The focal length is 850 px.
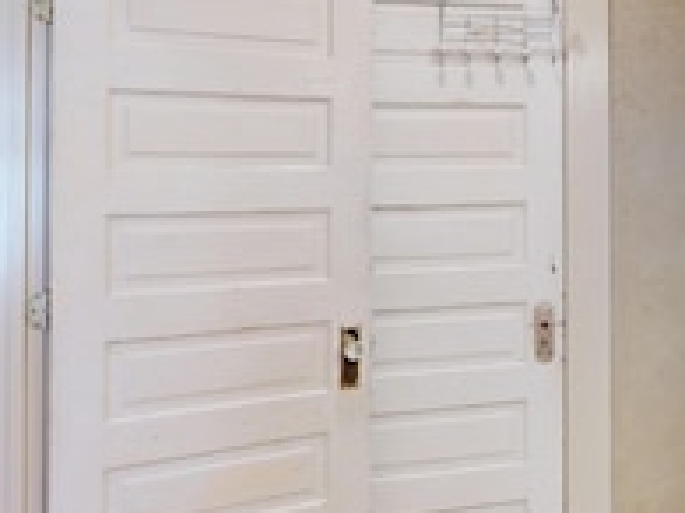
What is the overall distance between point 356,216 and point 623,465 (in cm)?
116

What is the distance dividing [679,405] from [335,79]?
57.7 inches

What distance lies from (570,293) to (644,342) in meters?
0.30

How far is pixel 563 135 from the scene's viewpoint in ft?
8.23

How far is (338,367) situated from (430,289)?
35 cm

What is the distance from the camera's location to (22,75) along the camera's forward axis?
2.25m

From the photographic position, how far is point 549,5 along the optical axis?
2.47 metres

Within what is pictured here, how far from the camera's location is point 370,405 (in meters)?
2.59

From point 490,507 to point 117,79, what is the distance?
5.14 ft

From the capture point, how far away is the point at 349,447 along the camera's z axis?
2.47 metres

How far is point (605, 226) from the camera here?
2526 mm

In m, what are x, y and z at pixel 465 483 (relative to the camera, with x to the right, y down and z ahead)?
(0.40, 0.67, 2.65)

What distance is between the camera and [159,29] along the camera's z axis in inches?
88.4

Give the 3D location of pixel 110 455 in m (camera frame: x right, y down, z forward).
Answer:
(-0.46, 0.44, 2.32)

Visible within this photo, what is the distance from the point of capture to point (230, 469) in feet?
7.87

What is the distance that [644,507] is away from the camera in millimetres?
2652

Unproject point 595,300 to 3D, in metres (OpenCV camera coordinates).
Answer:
(0.78, 0.14, 2.55)

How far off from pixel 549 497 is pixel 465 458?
0.95ft
